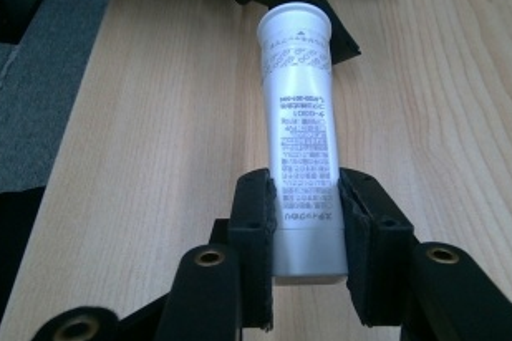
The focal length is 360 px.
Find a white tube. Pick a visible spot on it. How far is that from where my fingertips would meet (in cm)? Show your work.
Where the fingertips would meet: pixel (301, 199), depth: about 11.2 cm
White tube: pixel (299, 131), depth: about 9.0 cm
Ahead = object depth - fingertip depth = 9.0 - 11.2 = -2.2 cm
Right of the fingertips: about -0.2 cm
Down from the fingertips: about -1.9 cm
Total distance = sqrt(ahead^2 + right^2 + down^2) = sqrt((-2.2)^2 + (-0.2)^2 + (-1.9)^2) = 2.9 cm
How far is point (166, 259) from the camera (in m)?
0.149
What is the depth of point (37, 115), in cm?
102.0
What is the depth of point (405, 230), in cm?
7.3
